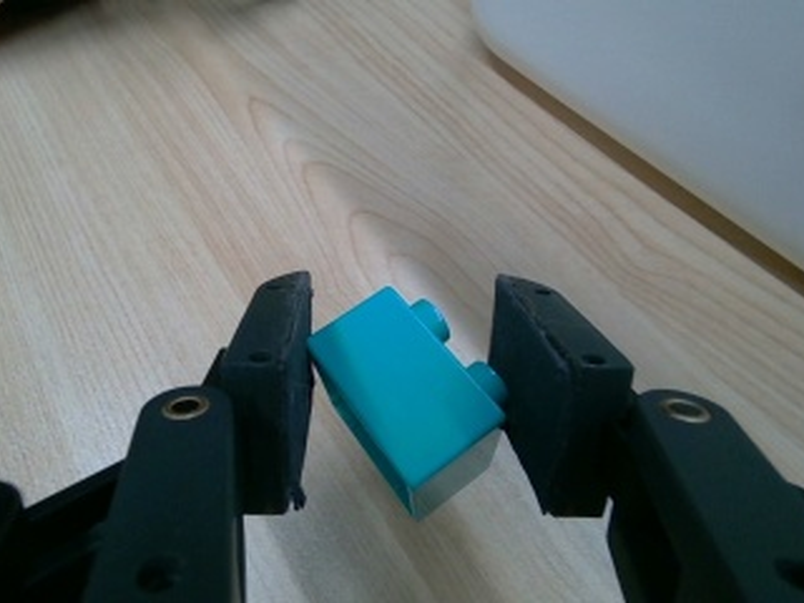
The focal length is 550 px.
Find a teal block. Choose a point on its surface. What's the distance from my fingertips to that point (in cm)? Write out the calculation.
Where the fingertips would meet: pixel (400, 343), depth ≈ 11.2 cm
Teal block: pixel (415, 405), depth ≈ 9.1 cm
Ahead = object depth − fingertip depth = 9.1 − 11.2 = -2.1 cm
Right of the fingertips ≈ 0.1 cm
Down from the fingertips ≈ 0.9 cm
Straight-line distance = √(ahead² + right² + down²) = √((-2.1)² + 0.1² + 0.9²) = 2.3 cm
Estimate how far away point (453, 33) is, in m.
0.23
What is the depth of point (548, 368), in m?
0.08
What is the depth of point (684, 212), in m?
0.17
